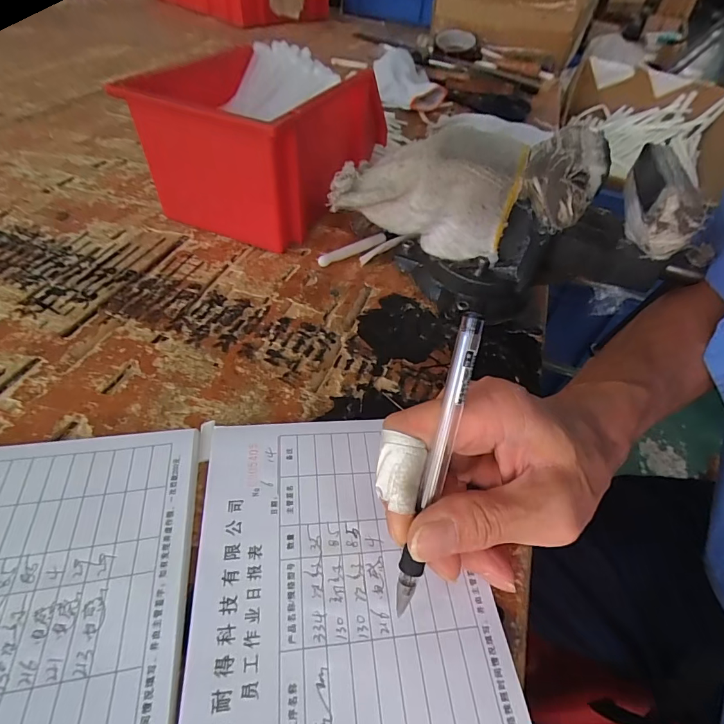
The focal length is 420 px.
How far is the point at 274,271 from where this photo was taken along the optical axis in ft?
1.211

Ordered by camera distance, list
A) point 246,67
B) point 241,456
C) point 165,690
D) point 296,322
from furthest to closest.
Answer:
point 246,67, point 296,322, point 241,456, point 165,690

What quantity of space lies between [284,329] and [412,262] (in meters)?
0.138

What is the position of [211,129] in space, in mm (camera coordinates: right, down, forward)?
(-113, -175, 316)

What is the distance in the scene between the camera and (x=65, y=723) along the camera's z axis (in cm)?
15.9

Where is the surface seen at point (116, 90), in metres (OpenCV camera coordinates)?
(-0.195, -0.216, 0.332)

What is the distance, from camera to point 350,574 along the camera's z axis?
0.665ft

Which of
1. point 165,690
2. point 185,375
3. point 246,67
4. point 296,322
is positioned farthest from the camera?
point 246,67

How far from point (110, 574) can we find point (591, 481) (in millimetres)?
225

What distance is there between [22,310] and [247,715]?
12.33 inches

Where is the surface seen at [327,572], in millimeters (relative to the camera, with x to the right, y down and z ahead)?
(-17, 101, 201)

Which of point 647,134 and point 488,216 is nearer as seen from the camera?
point 488,216

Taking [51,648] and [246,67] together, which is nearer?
[51,648]

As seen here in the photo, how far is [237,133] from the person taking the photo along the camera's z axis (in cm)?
30.7

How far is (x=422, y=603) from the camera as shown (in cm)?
19.8

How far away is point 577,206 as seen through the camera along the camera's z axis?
267 millimetres

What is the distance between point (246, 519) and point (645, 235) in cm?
29.6

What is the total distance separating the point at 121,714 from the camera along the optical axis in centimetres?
16.2

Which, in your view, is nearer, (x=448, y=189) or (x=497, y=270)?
(x=448, y=189)

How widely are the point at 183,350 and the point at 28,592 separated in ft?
0.524

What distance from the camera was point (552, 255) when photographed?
328 mm

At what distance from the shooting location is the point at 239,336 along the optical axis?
0.313 m

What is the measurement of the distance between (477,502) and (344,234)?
0.315m
